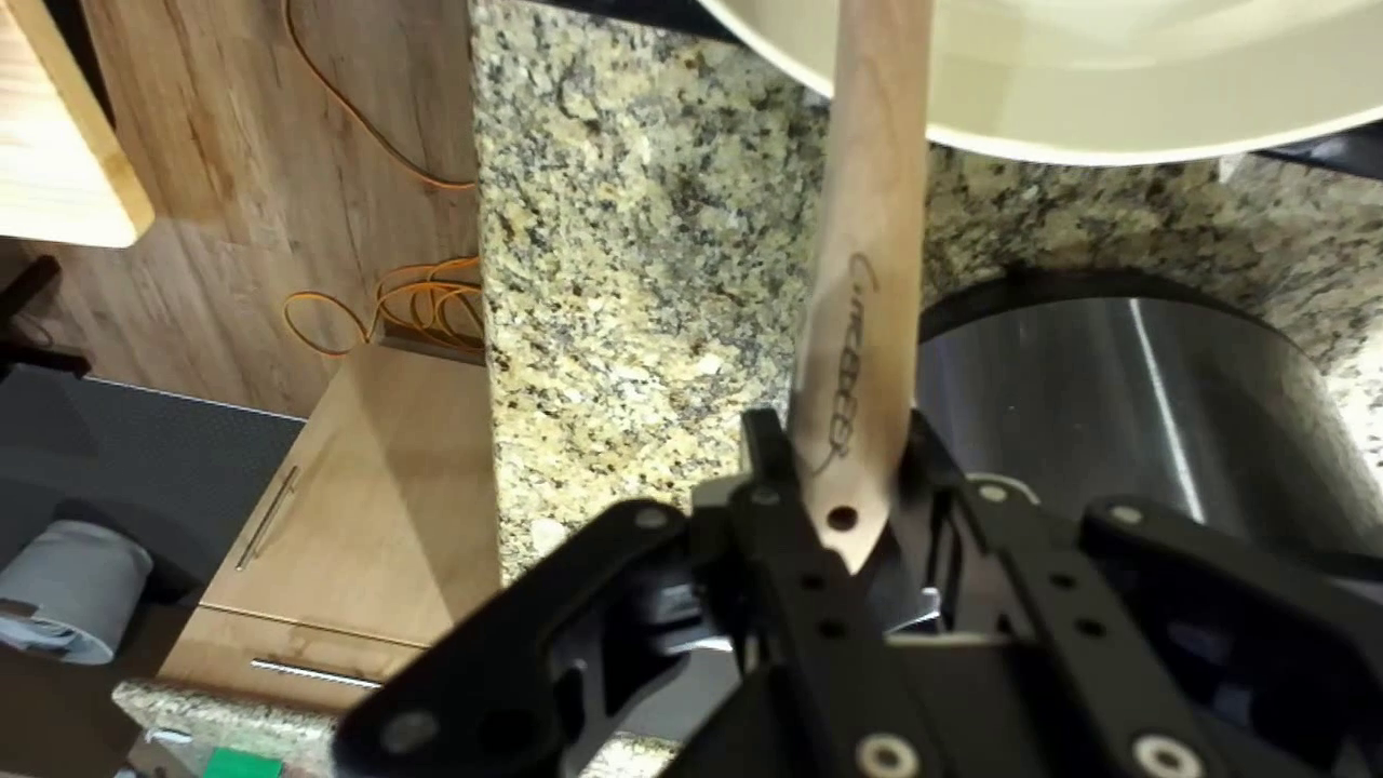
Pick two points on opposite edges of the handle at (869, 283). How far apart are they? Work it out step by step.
True span ≈ 2.0 cm
Opposite edges: (814, 276), (921, 290)
Apparent span = sqrt((921 - 814)^2 + (290 - 276)^2) = 108 px
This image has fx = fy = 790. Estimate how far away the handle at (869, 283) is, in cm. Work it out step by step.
Depth = focal length * true span / apparent span = 790 * 2.0 / 108 = 14.6 cm
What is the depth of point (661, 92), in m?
0.341
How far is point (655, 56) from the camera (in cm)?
33.0
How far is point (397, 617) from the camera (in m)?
1.294
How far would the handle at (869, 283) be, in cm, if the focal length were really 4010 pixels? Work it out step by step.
Depth = focal length * true span / apparent span = 4010 * 2.0 / 108 = 74.3 cm
